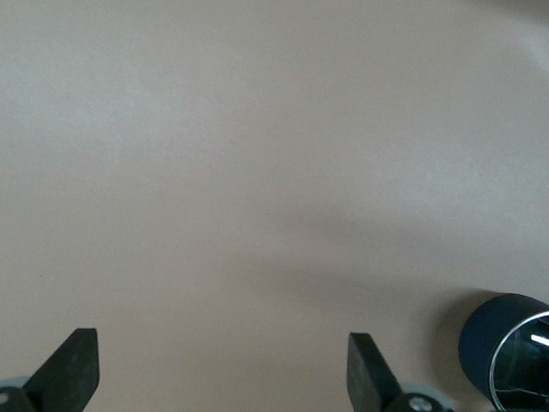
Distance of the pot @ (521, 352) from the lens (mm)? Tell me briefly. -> The estimated depth of the pot @ (521, 352) from the camera is 572 mm.
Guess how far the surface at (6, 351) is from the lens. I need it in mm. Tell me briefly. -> Relative to the camera, the surface at (6, 351) sits at a depth of 585 mm.
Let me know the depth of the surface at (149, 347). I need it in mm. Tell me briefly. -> From the lens, the surface at (149, 347) is about 605 mm away.
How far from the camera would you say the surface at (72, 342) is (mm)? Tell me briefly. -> The estimated depth of the surface at (72, 342) from the camera is 134 mm.
